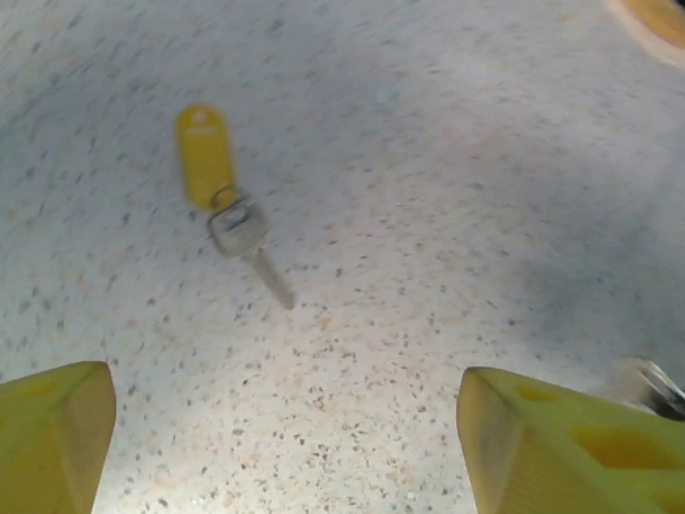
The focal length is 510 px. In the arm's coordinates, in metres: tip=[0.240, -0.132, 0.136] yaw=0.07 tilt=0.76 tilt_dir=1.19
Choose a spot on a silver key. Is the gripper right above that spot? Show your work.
Silver key: at (239, 226)
Going straight down, the gripper lands at: (170, 344)
Error right in the picture: about 0.028 m
Error up in the picture: about 0.050 m
Picture right, in the arm's axes = (cos(yaw), sin(yaw)) = (cos(0.07), sin(0.07)) = (0.998, 0.070)
Picture up, in the arm's axes = (-sin(yaw), cos(yaw)) = (-0.070, 0.998)
Move = error right * picture right + error up * picture up = 0.028 * (0.998, 0.070) + 0.050 * (-0.070, 0.998) = (0.024, 0.052) m
Target = tip + move = (0.240, -0.132) + (0.024, 0.052) = (0.264, -0.080) m
Distance to move = sqrt(0.024^2 + 0.052^2) = 0.057 m
Lined up (within 0.02 m)? 0.057 >= 0.02, so no
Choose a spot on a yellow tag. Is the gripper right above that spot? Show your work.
Yellow tag: at (201, 127)
Going straight down, the gripper lands at: (170, 344)
Error right in the picture: about 0.009 m
Error up in the picture: about 0.094 m
Picture right, in the arm's axes = (cos(yaw), sin(yaw)) = (cos(0.07), sin(0.07)) = (0.998, 0.070)
Picture up, in the arm's axes = (-sin(yaw), cos(yaw)) = (-0.070, 0.998)
Move = error right * picture right + error up * picture up = 0.009 * (0.998, 0.070) + 0.094 * (-0.070, 0.998) = (0.002, 0.094) m
Target = tip + move = (0.240, -0.132) + (0.002, 0.094) = (0.242, -0.038) m
Distance to move = sqrt(0.002^2 + 0.094^2) = 0.094 m
Lined up (within 0.02 m)? 0.094 >= 0.02, so no
